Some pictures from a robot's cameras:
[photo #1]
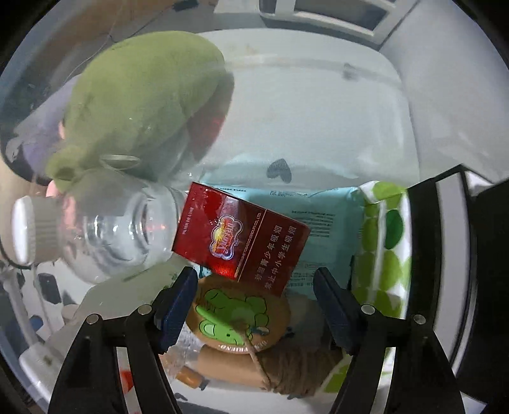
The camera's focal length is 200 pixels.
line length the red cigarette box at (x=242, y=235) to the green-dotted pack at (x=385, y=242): 0.09 metres
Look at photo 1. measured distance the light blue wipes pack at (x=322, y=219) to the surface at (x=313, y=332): 0.11 metres
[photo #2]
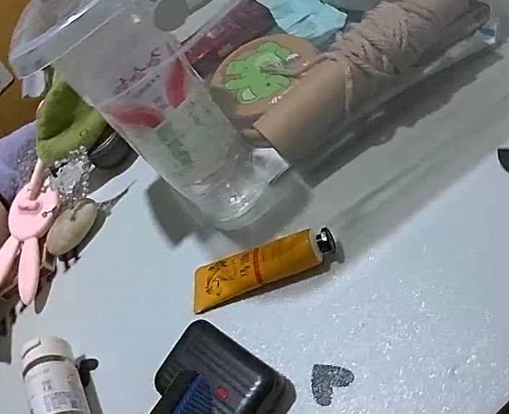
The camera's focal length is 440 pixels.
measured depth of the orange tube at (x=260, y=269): 0.29 metres
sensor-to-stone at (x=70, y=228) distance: 0.41 metres
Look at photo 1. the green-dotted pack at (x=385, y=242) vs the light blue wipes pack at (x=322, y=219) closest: The green-dotted pack
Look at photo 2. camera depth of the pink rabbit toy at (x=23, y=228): 0.43 metres
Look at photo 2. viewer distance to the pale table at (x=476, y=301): 0.23 metres
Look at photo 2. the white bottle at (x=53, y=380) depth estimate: 0.29 metres
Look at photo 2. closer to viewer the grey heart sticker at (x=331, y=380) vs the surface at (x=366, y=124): The grey heart sticker at (x=331, y=380)
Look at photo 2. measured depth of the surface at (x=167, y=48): 0.24 metres
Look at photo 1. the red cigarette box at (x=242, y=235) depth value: 0.12 metres
